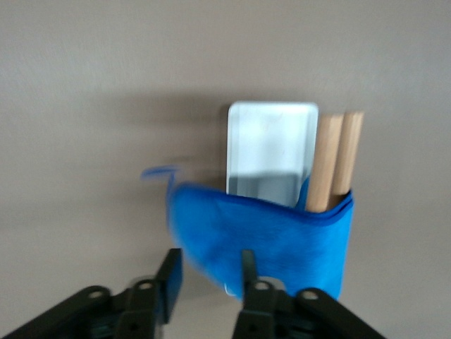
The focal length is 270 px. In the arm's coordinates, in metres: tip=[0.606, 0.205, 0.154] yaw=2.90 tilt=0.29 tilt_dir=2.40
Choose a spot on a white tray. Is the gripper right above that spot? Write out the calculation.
White tray: pixel (271, 135)
Where the gripper would land: (194, 227)
Offset right in the picture ≈ 0.104 m
Offset up in the picture ≈ 0.067 m
Picture right, in the arm's axes = (cos(yaw), sin(yaw)) = (cos(2.90), sin(2.90)) = (-0.971, 0.239)
Picture up, in the arm's axes = (-sin(yaw), cos(yaw)) = (-0.239, -0.971)
Move = offset right · picture right + offset up · picture up = 0.104 · (-0.971, 0.239) + 0.067 · (-0.239, -0.971) = (-0.117, -0.040) m
Goal = tip + move = (0.606, 0.205) + (-0.117, -0.040) = (0.489, 0.165) m
Distance to move = √((-0.117)² + (-0.040)²) = 0.124 m
Lined up (within 0.02 m)? 0.124 ≥ 0.02, so no
